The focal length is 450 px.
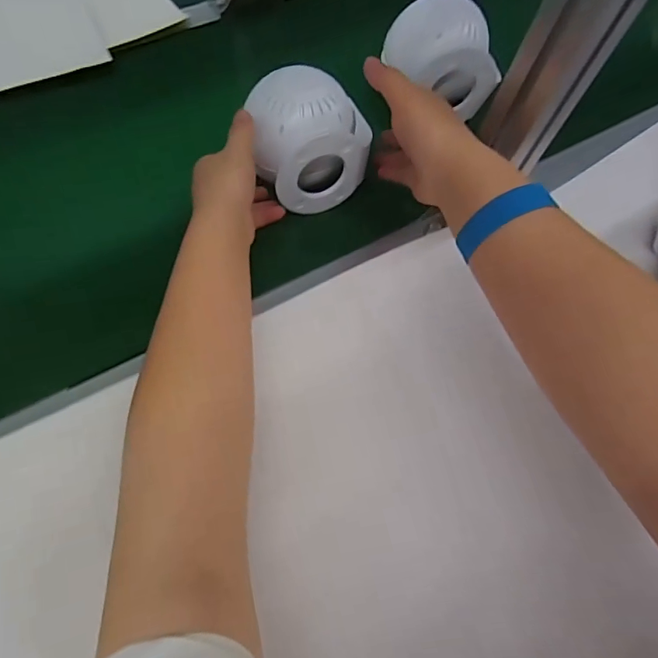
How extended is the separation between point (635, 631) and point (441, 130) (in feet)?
1.05

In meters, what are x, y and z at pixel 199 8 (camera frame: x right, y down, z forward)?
(-0.174, -0.422, 0.570)

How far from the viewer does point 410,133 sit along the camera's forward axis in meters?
0.34

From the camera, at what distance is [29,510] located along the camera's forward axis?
30.8cm

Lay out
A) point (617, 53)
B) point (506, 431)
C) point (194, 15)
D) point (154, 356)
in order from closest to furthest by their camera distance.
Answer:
1. point (154, 356)
2. point (506, 431)
3. point (194, 15)
4. point (617, 53)

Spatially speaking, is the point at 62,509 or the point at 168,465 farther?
the point at 62,509

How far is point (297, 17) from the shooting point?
2.075 feet

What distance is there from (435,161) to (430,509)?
0.821ft

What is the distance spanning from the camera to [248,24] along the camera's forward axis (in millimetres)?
605

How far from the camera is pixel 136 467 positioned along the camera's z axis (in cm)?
22.3

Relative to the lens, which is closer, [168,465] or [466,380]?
[168,465]

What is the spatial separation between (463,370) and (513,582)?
145mm

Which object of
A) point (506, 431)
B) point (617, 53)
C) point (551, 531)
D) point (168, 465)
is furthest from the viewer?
point (617, 53)

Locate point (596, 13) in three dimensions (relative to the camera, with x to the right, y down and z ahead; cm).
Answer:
(15.1, -18.3, 28.2)

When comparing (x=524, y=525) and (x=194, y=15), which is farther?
(x=194, y=15)

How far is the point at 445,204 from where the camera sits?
1.121 feet

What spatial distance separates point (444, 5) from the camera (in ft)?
1.52

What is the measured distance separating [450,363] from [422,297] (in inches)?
2.29

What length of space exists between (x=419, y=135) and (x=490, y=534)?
11.11 inches

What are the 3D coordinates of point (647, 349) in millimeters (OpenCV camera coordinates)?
(160, 10, 254)

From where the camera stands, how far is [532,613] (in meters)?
0.29

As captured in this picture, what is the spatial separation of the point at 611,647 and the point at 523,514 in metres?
0.08

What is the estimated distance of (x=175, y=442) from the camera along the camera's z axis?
0.23 meters
